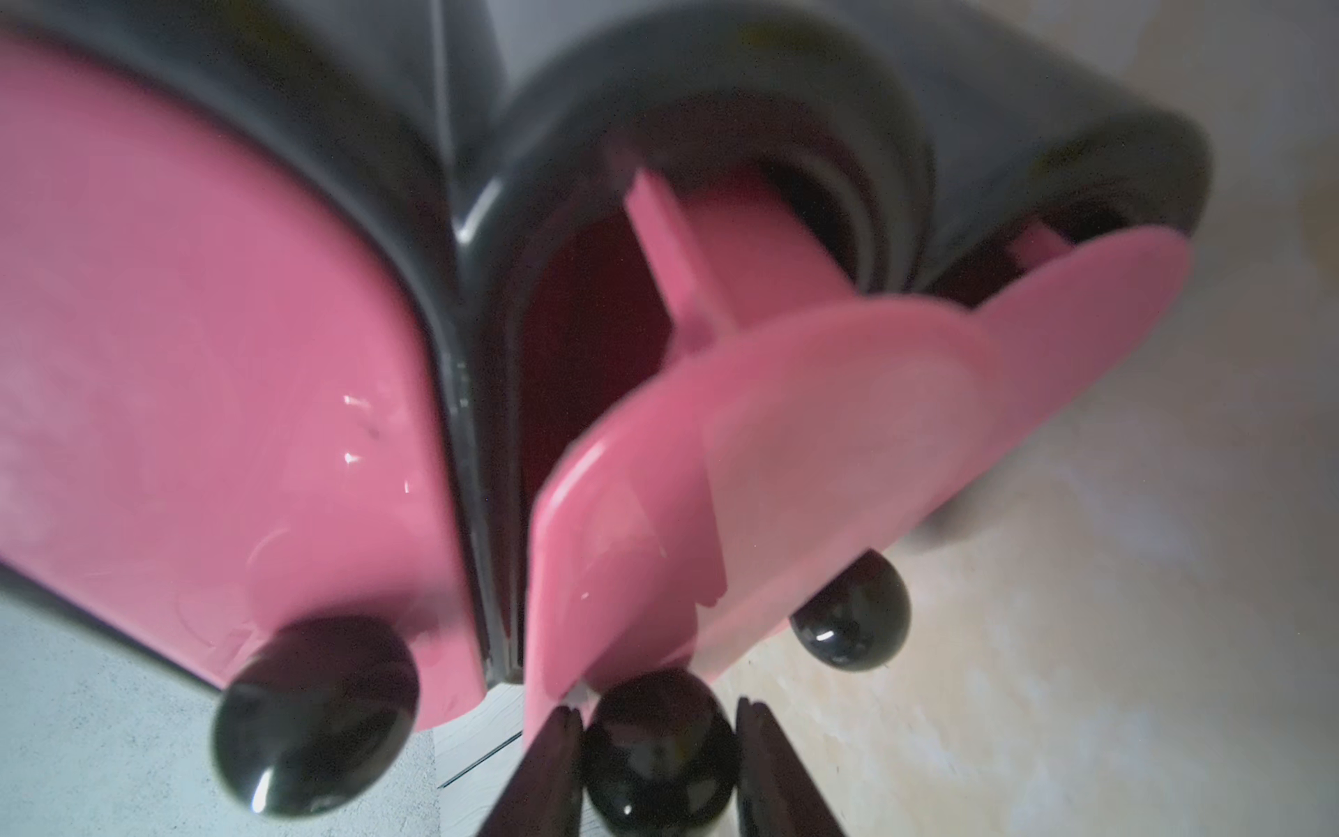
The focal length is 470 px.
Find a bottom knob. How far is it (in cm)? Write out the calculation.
Pixel: (314, 722)
Endpoints: (256, 655), (378, 777)
Size in pixels = √((378 − 256)² + (777 − 655)²) = 173 px
Physical size ≈ 2.8 cm
Depth = focal length × physical size ÷ size in pixels = 470 × 2.8 ÷ 173 = 7.6 cm
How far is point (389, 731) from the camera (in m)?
0.081
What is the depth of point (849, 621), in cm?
11.5
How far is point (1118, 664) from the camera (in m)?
0.095
